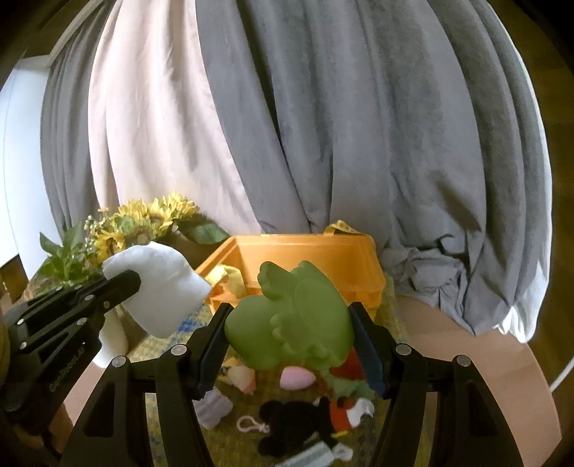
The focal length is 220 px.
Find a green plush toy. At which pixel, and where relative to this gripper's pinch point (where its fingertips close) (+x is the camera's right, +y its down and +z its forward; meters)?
(287, 323), offset (-0.002, -0.004, -0.039)

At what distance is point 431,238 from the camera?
419 millimetres

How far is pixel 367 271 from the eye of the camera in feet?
1.084

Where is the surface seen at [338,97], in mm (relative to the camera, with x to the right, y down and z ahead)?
(84, -261, 318)

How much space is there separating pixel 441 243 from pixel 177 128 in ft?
2.159

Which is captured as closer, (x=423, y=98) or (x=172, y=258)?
(x=172, y=258)

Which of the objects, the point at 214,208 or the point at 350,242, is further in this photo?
the point at 214,208

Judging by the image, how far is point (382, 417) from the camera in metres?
0.213

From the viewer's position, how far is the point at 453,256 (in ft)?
1.311

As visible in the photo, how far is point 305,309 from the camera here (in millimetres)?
99

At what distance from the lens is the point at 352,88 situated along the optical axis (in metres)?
0.297

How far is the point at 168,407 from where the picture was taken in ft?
0.145

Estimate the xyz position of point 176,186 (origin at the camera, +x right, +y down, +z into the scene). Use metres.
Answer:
(-0.277, -0.148, 0.474)

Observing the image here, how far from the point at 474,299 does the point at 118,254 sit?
1.803 ft

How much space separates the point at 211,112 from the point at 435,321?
0.694 m

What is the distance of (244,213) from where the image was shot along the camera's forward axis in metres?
0.551

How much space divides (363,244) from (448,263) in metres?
0.211

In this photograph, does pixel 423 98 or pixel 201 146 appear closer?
pixel 423 98
